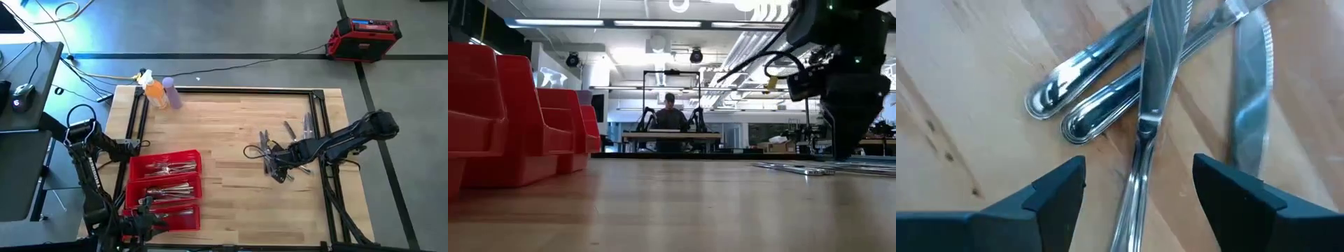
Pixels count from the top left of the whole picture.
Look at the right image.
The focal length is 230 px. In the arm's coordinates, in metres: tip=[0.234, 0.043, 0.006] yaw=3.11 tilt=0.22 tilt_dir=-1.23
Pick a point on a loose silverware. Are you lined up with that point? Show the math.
Loose silverware: at (1149, 83)
Where the gripper would land: (1141, 156)
Offset right in the image ≈ 0.004 m
Offset up in the image ≈ 0.039 m
Image right, in the arm's axes = (cos(yaw), sin(yaw)) = (cos(3.11), sin(3.11)) = (-1.000, 0.032)
Image up, in the arm's axes = (-sin(yaw), cos(yaw)) = (-0.032, -1.000)
Move = offset right * image right + offset up * image up = 0.004 * (-1.000, 0.032) + 0.039 * (-0.032, -1.000) = (-0.005, -0.039) m
Goal = tip + move = (0.234, 0.043) + (-0.005, -0.039) = (0.229, 0.004) m
Length of the move = sqrt((-0.005)^2 + (-0.039)^2) = 0.039 m
Lined up (within 0.02 m)? 0.039 >= 0.02, so no
